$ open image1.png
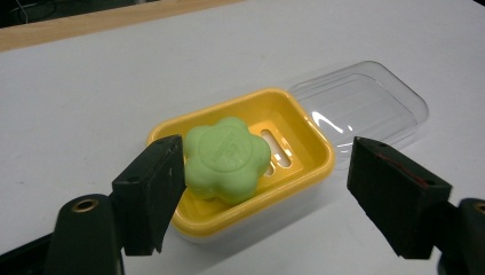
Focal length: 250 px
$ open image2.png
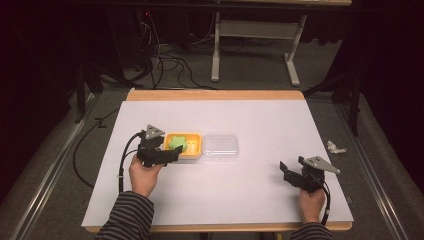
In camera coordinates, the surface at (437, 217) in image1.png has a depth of 6.9 cm.
